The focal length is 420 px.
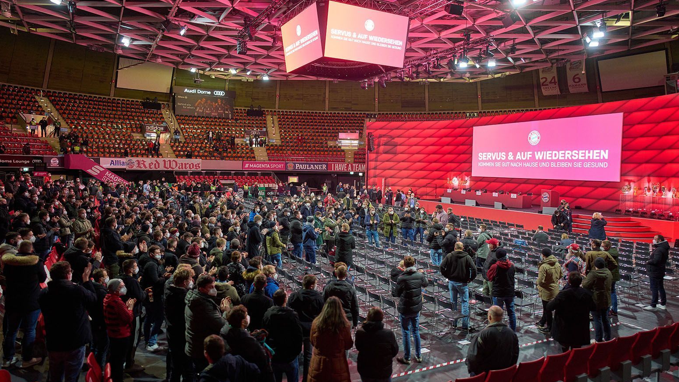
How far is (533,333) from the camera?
22.0ft

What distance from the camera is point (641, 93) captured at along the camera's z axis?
25.4 m

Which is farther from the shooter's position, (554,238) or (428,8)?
(428,8)

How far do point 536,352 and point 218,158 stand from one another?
26099 mm

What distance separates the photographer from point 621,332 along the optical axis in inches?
268

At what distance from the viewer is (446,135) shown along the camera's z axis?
25263 millimetres

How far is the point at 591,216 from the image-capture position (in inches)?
663

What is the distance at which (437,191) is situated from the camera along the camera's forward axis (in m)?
25.4

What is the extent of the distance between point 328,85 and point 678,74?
23.4 meters

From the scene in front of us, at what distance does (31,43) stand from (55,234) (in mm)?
22916

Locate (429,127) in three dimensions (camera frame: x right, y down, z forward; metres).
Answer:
(5.65, -3.98, 26.18)

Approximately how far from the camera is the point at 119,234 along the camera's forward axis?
841cm

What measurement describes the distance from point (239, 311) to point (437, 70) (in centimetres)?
2764

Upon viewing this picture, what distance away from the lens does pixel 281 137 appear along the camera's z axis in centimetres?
3368

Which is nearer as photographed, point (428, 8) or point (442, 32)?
point (428, 8)

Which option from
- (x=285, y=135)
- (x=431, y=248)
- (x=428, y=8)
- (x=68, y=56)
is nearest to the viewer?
(x=431, y=248)

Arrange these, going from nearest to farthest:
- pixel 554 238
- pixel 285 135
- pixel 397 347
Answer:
pixel 397 347
pixel 554 238
pixel 285 135

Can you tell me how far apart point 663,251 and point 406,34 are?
36.0 feet

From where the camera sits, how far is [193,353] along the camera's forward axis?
162 inches

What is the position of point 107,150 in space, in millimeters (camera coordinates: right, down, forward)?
(-14136, -2463, 25250)

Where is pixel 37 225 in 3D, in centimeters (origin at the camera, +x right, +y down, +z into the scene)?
(-532, 61, 730)

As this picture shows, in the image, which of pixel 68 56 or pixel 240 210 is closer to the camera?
pixel 240 210

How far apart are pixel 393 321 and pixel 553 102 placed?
2785 cm
